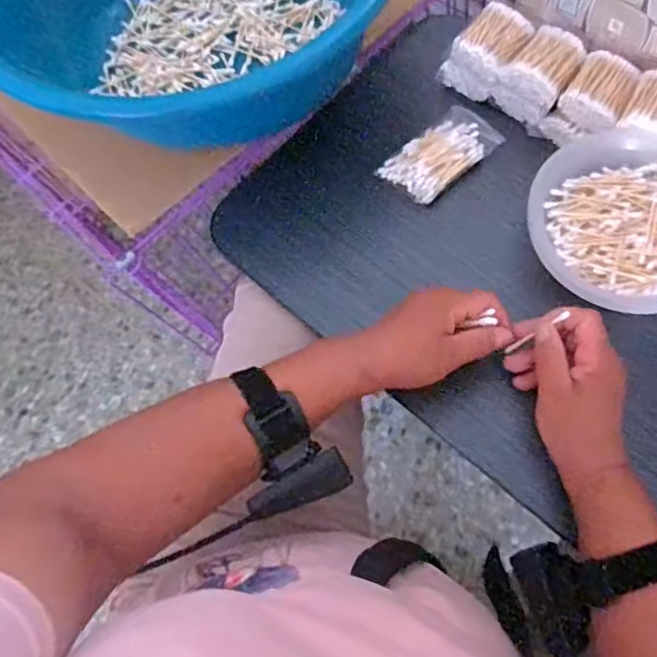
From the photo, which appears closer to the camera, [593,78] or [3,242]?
[593,78]

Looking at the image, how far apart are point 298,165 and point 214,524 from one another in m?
0.359

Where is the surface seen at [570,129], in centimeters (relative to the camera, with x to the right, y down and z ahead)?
(24.0, -19.8, 52.0)

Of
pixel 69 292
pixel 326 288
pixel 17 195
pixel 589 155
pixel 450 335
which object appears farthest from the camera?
pixel 17 195

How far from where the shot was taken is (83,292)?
1.210 m

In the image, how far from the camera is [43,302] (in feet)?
4.022

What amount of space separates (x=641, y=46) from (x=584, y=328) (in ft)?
0.974

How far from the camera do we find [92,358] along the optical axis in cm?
116.7

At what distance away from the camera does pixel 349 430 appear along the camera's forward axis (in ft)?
1.949

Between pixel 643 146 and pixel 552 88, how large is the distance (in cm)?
10.3

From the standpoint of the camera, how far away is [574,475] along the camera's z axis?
400 millimetres

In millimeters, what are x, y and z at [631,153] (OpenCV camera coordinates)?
(280, -160, 477)

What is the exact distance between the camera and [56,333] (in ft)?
3.939

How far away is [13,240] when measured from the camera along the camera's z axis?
4.210ft

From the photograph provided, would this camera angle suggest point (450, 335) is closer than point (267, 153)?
Yes

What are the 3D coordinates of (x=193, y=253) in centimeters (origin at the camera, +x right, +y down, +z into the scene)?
(-25.3, -15.2, 116.6)

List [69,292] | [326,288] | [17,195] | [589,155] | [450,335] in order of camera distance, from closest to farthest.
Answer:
[450,335]
[589,155]
[326,288]
[69,292]
[17,195]

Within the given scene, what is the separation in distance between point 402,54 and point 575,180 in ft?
0.968

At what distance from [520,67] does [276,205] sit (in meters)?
0.282

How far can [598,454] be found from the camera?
1.283 feet

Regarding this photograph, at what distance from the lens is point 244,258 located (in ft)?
1.953

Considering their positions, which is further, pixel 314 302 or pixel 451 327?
pixel 314 302

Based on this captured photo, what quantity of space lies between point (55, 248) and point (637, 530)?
3.904 feet
